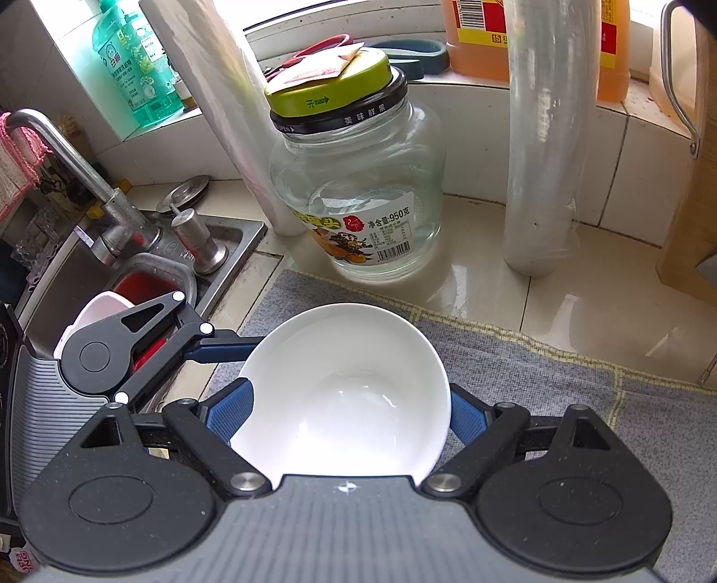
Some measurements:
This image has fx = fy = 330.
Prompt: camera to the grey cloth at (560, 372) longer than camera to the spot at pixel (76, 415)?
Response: yes

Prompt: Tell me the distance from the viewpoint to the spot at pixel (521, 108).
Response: 12.6 centimeters

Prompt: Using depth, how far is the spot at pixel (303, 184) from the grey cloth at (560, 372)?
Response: 19.0 centimeters

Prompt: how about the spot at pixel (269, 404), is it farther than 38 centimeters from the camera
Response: no

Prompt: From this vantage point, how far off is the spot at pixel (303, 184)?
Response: 18.3 centimeters

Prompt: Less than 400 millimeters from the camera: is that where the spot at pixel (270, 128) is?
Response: yes

